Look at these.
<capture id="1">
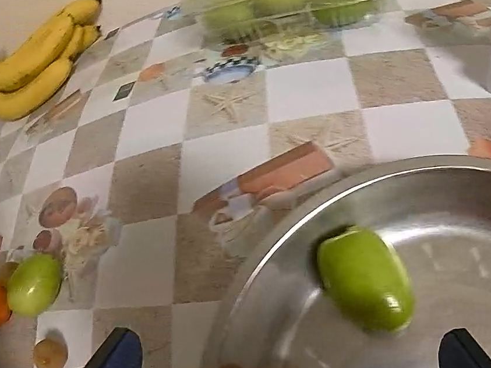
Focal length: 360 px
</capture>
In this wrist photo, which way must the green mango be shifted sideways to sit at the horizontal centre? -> Left.
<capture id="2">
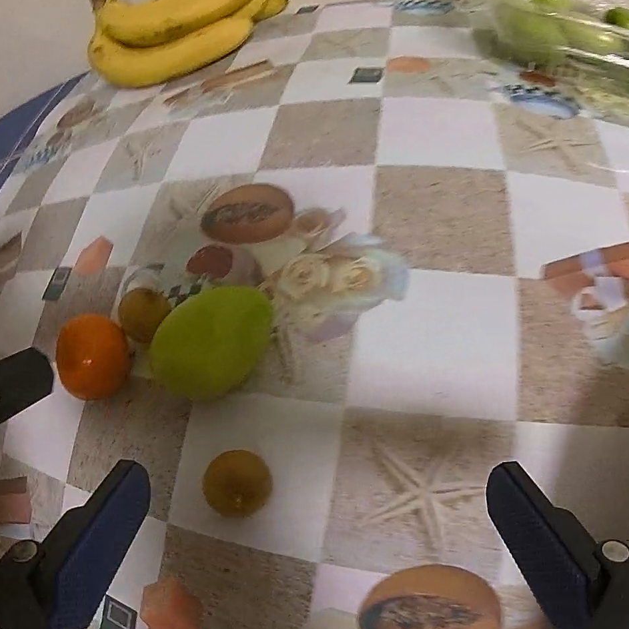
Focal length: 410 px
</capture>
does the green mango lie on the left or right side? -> Left.
